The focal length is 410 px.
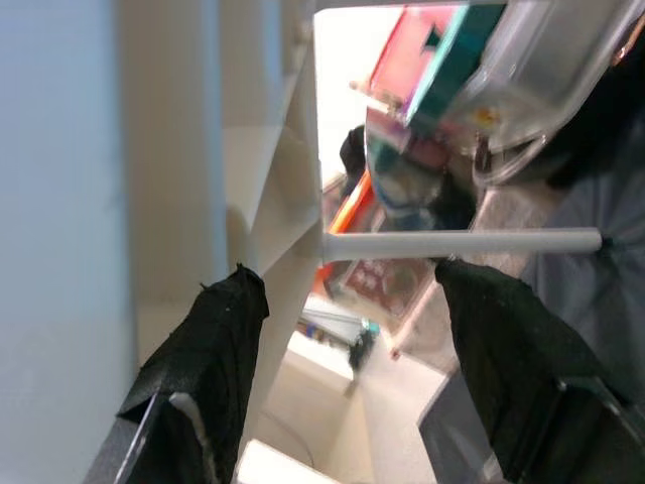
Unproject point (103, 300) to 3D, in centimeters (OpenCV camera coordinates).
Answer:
(-4.3, 1.2, 7.9)

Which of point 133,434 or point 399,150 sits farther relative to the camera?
point 399,150

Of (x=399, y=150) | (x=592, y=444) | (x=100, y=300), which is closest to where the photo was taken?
(x=592, y=444)

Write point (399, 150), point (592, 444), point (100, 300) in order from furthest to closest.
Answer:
point (399, 150) > point (100, 300) > point (592, 444)

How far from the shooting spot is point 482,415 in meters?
0.083

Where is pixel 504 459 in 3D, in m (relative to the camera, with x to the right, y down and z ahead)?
(0.033, 0.040, 0.073)

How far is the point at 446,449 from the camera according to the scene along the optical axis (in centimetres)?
54.0

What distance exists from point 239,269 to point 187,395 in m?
0.034

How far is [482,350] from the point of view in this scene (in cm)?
8.2

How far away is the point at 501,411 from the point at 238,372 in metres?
0.050

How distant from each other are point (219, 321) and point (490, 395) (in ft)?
0.177

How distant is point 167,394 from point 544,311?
65 mm

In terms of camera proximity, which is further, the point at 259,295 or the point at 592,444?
the point at 259,295

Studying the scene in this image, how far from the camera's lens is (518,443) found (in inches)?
2.73

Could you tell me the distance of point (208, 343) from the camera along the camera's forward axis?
69mm

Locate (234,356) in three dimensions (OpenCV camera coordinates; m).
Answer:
(-0.017, 0.021, 0.075)

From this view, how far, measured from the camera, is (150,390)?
62mm

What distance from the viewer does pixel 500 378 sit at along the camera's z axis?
7.5 centimetres

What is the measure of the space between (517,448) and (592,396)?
0.019 meters

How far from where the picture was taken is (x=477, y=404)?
8.5 cm

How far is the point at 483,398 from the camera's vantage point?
8.2 centimetres

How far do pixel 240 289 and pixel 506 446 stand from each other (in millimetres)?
58
